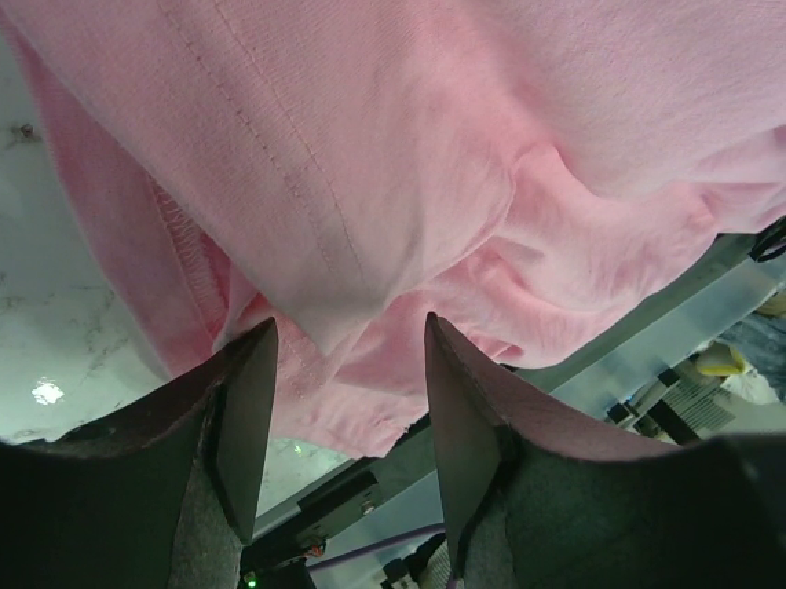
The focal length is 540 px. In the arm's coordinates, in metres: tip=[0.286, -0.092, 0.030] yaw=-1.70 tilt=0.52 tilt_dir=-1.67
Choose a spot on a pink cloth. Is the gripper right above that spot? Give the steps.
Pink cloth: pixel (343, 134)
Going straight down, the gripper lands at: (347, 328)
Error right in the image ≈ 0.000 m
Error up in the image ≈ 0.064 m
Image right, in the arm's axes = (cos(yaw), sin(yaw)) = (cos(-1.70), sin(-1.70)) = (-0.129, -0.992)
Image up, in the arm's axes = (-sin(yaw), cos(yaw)) = (0.992, -0.129)
Move = error right * image right + error up * image up = 0.000 * (-0.129, -0.992) + 0.064 * (0.992, -0.129) = (0.063, -0.008) m
New position = tip + move = (0.286, -0.092) + (0.063, -0.008) = (0.349, -0.100) m
Distance to move = sqrt(0.063^2 + (-0.008)^2) = 0.064 m
Lined up (within 0.02 m)? 0.064 >= 0.02, so no
